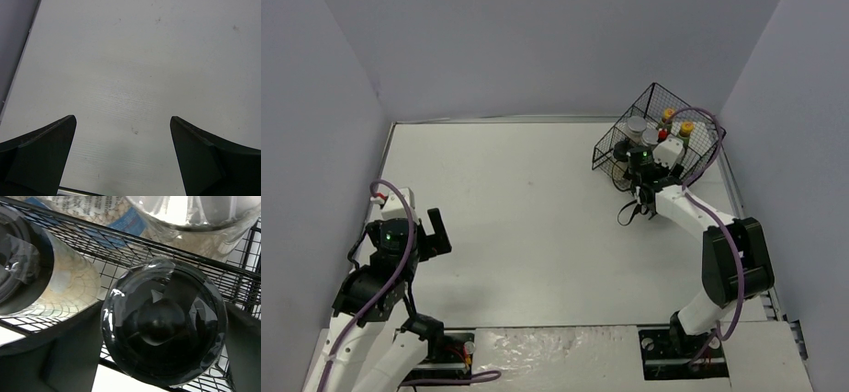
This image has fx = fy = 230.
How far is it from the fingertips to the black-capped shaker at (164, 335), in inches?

1.8

